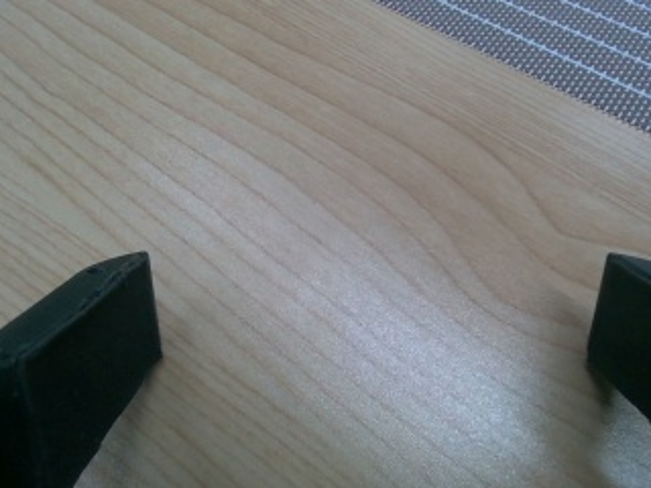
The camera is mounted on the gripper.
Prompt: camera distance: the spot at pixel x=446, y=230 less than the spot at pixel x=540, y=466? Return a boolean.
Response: False

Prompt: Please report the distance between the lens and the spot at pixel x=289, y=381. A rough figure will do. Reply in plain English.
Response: The distance between the lens and the spot at pixel x=289, y=381 is 0.09 metres.

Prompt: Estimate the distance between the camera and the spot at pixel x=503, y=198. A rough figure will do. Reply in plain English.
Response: Along the camera's viewing axis, the spot at pixel x=503, y=198 is 0.11 metres out.

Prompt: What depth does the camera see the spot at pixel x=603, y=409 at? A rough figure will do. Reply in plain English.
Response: From the look of it, the spot at pixel x=603, y=409 is 0.09 metres from the camera.

